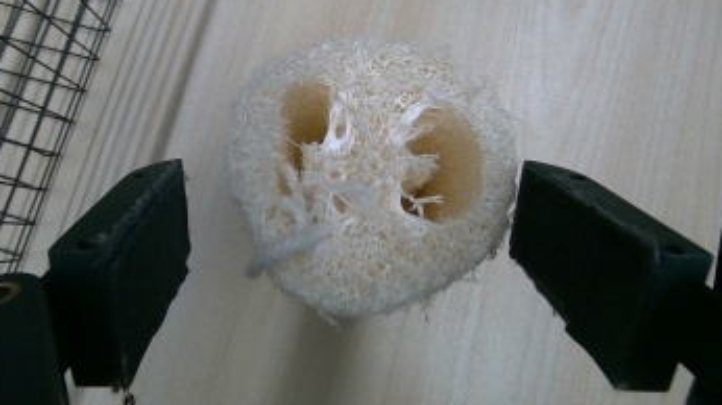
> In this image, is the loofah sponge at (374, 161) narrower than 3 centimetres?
No
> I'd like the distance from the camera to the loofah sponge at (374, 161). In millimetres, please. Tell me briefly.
The distance between the lens and the loofah sponge at (374, 161) is 94 millimetres.
